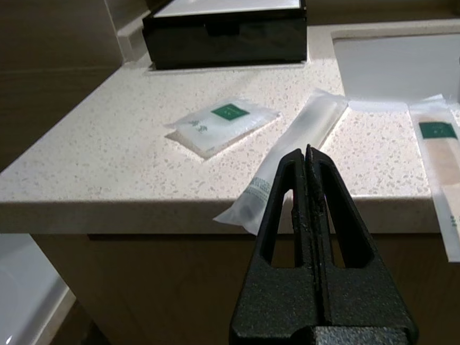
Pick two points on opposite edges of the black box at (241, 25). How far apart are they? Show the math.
Physical span ≈ 21.1 cm
Edges: (143, 30), (306, 22)
Span in pixels = √((306 - 143)² + (30 - 22)²) = 163 px
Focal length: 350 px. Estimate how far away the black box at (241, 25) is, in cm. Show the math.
Depth = focal length × physical span / span in pixels = 350 × 21.1 / 163 = 45.3 cm
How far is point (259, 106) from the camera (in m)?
0.365
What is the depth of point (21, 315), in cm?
45.5
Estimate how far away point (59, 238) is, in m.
0.326
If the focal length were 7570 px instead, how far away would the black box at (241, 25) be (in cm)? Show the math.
Depth = focal length × physical span / span in pixels = 7570 × 21.1 / 163 = 979.9 cm
